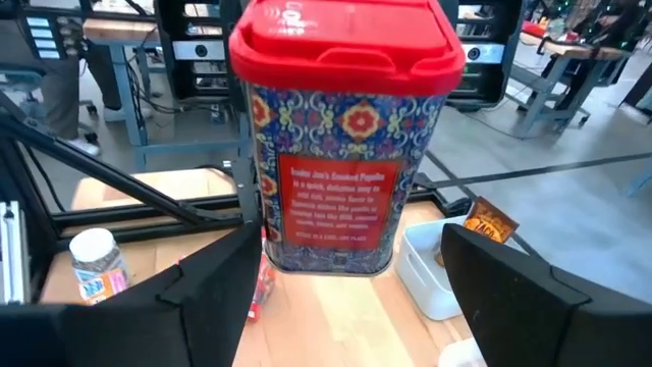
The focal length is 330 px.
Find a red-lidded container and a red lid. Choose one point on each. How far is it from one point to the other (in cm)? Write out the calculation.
Red-lidded container: pixel (349, 65), depth ≈ 6.1 cm
Red lid: pixel (363, 46), depth ≈ 6.2 cm
Gap in the image plane ≈ 0.5 cm
Depth gap = 6.2 - 6.1 = 0.1 cm
Total distance = sqrt(gap in the image plane^2 + depth gap^2) = sqrt(0.5^2 + 0.1^2) = 0.5 cm
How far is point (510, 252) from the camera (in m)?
0.082
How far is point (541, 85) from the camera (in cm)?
296.2
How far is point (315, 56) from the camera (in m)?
0.062
